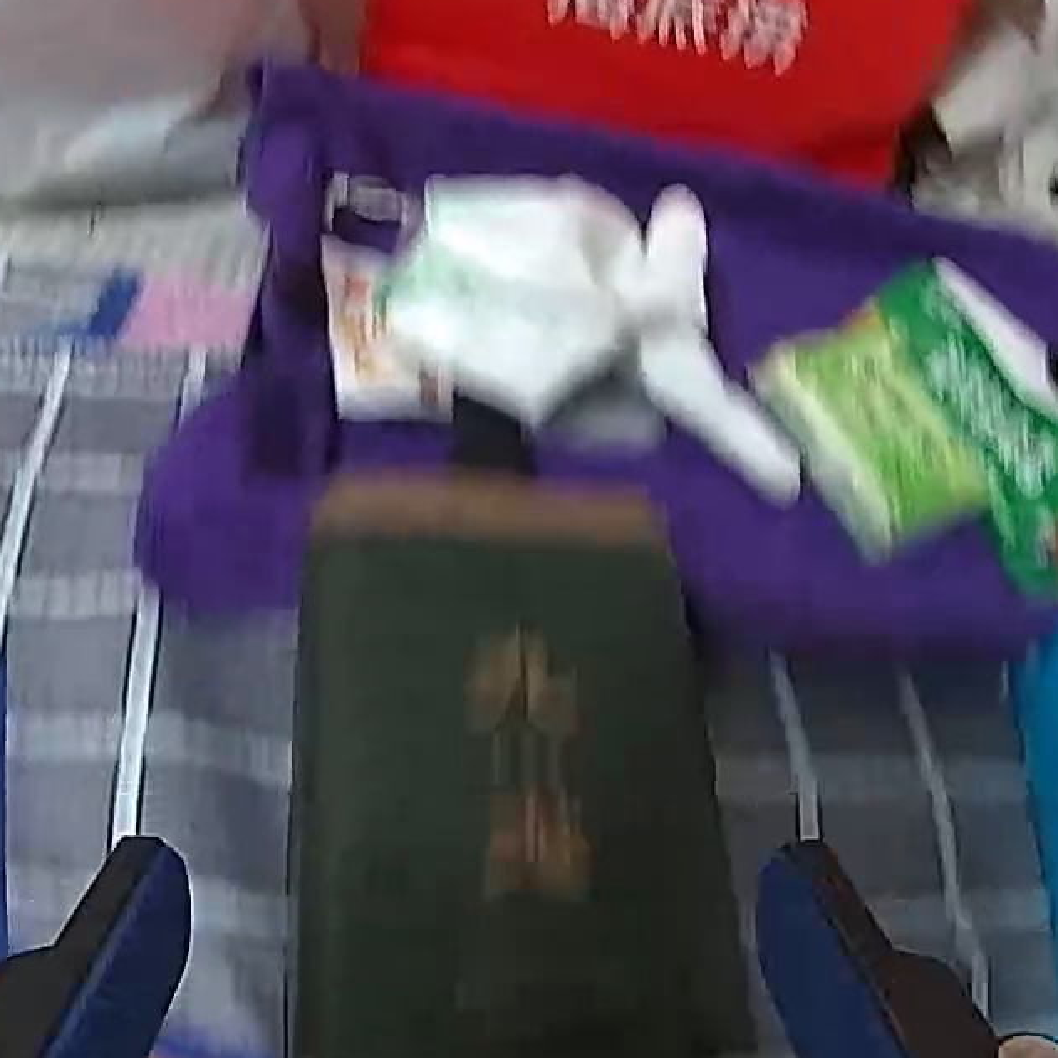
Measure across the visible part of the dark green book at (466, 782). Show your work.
Real size ≈ 7.7 cm
Edges: (293, 784), (712, 780)
Size in pixels = sqrt((712 - 293)^2 + (784 - 780)^2) = 419 px
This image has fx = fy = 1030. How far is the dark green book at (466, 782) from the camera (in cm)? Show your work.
Depth = focal length * real size / size in pixels = 1030 * 7.7 / 419 = 18.9 cm
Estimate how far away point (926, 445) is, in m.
0.306
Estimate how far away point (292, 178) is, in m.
0.314
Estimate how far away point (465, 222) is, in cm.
28.2
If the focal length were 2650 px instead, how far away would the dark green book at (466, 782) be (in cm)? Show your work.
Depth = focal length * real size / size in pixels = 2650 * 7.7 / 419 = 48.7 cm
